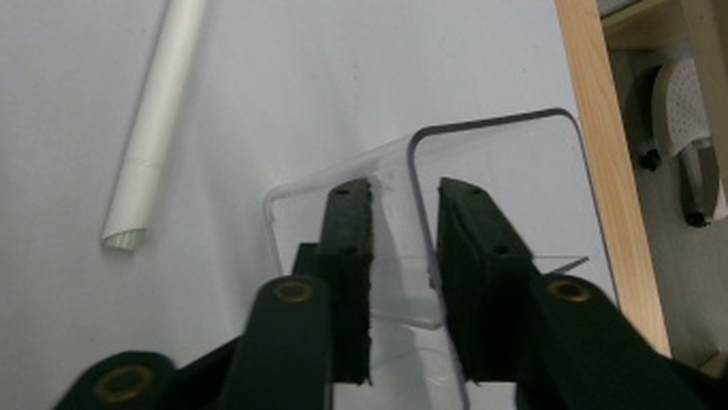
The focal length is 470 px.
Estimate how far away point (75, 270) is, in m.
0.149
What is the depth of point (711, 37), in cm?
110.4
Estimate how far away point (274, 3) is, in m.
0.202
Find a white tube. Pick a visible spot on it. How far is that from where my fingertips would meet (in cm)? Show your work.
Where the fingertips would meet: pixel (400, 214), depth ~ 11.2 cm
White tube: pixel (163, 90), depth ~ 16.6 cm
Forward = object depth - fingertip depth = 16.6 - 11.2 = 5.4 cm
Right of the fingertips ~ -8.1 cm
Down from the fingertips ~ -4.1 cm
Distance = sqrt(forward**2 + right**2 + down**2) = sqrt(5.4**2 + (-8.1)**2 + (-4.1)**2) = 10.6 cm
